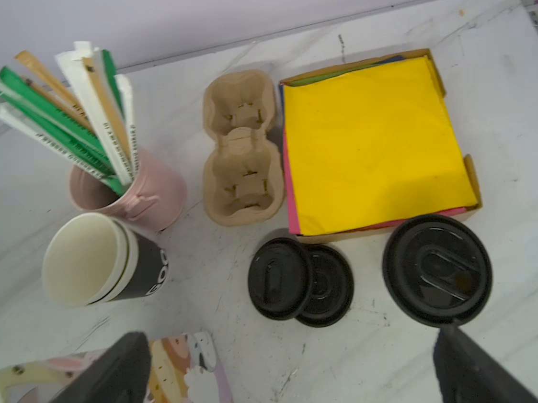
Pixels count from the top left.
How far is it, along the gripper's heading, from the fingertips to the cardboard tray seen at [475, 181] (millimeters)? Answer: ~251 mm
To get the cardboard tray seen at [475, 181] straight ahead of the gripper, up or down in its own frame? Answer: down
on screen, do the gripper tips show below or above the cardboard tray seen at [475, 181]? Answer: below
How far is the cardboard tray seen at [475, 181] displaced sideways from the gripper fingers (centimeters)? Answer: right by 20.4 cm
